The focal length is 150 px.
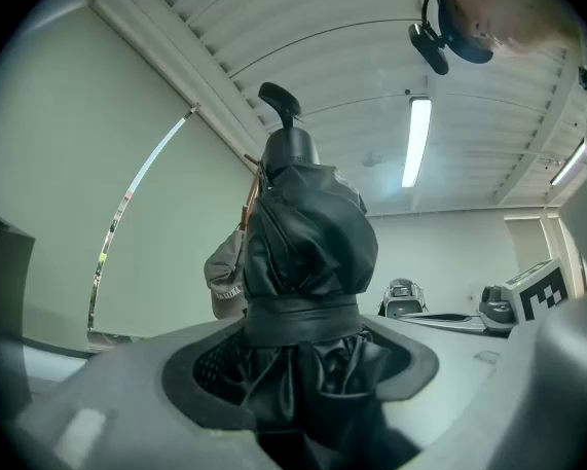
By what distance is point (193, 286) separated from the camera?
113.2 centimetres

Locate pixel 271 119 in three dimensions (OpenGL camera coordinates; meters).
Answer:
(-0.259, 1.342, -1.580)

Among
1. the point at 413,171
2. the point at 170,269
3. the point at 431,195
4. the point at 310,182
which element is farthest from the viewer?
the point at 431,195

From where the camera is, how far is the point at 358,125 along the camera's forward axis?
57.79 inches

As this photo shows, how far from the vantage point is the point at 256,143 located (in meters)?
1.687

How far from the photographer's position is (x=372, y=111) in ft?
4.164

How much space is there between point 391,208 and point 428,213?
2.449ft

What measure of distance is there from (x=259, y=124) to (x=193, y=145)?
81.6 centimetres

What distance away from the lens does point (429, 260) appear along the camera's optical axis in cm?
201.8

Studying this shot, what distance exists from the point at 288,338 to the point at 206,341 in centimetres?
4.2

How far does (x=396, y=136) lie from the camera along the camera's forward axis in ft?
4.696

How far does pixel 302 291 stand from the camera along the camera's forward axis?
0.244ft

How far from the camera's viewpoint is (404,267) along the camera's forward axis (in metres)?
2.168

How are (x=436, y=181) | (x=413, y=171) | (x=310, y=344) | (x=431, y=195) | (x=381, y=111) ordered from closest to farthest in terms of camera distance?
(x=310, y=344) → (x=381, y=111) → (x=413, y=171) → (x=436, y=181) → (x=431, y=195)

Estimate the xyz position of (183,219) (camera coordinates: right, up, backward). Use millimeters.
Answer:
(-883, 131, -1108)

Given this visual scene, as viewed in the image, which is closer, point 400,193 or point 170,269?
point 170,269

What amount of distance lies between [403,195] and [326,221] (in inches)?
114.66

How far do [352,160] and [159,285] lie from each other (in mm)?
2460

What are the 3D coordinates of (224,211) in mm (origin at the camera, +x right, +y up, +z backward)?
(-698, 243, -1504)

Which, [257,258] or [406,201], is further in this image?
[406,201]

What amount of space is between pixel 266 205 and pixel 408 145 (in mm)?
1843

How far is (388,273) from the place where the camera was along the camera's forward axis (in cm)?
226.8

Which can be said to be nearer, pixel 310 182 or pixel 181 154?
pixel 310 182
